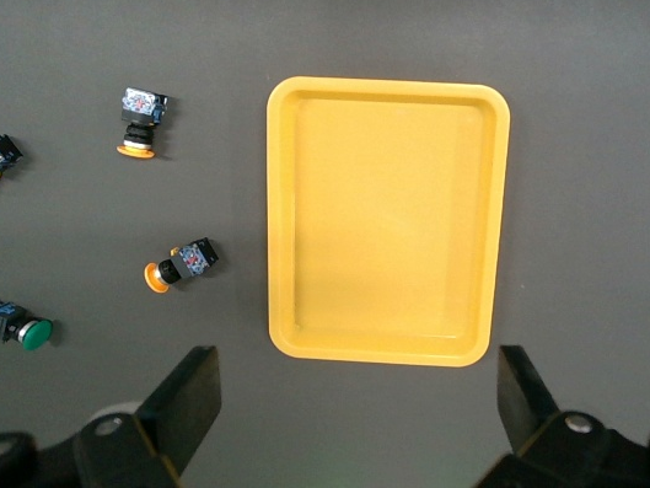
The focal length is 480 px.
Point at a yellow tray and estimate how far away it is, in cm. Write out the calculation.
Pixel: (386, 169)
Edge pixels: (376, 361), (390, 81)
Span in pixels = sqrt((390 - 376)**2 + (361 - 81)**2) = 280 px
Physical span ~ 33.1 cm
Depth = focal length * physical span / span in pixels = 480 * 33.1 / 280 = 56.7 cm
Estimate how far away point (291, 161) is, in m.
0.56
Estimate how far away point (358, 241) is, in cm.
57.6
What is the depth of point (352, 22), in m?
0.53
